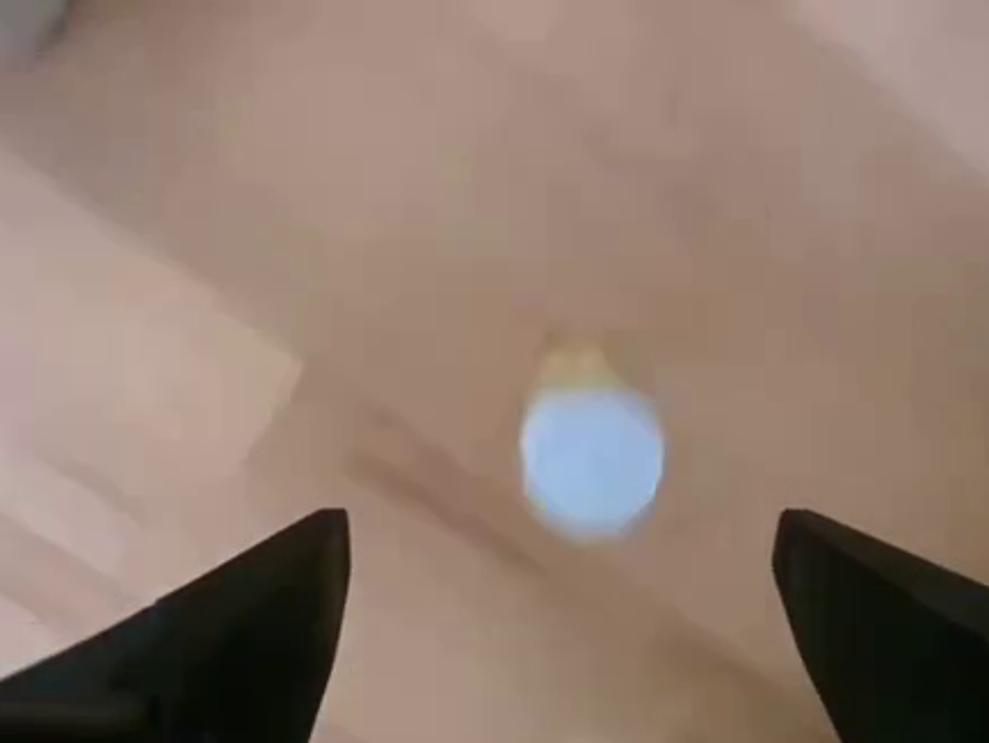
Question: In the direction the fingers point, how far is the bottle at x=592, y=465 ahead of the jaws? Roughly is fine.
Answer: around 3 centimeters

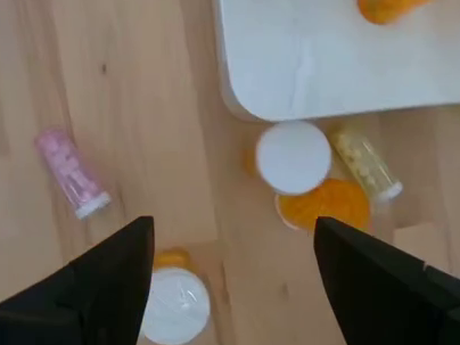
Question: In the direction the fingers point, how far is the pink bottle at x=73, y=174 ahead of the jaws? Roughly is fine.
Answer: around 14 centimeters

